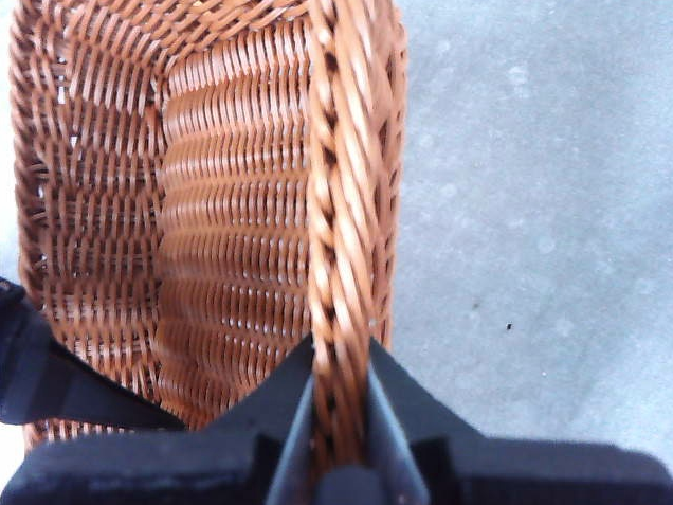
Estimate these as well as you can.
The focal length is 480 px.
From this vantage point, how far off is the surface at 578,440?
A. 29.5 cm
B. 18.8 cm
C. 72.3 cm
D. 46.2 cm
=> A. 29.5 cm
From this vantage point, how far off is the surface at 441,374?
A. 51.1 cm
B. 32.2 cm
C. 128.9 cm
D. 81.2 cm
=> B. 32.2 cm
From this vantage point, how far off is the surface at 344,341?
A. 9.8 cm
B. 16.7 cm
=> A. 9.8 cm
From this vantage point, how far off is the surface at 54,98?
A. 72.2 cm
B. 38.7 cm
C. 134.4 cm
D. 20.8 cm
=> D. 20.8 cm
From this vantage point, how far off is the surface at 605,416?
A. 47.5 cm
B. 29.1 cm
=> B. 29.1 cm
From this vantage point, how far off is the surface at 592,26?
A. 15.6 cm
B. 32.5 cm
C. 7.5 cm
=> B. 32.5 cm
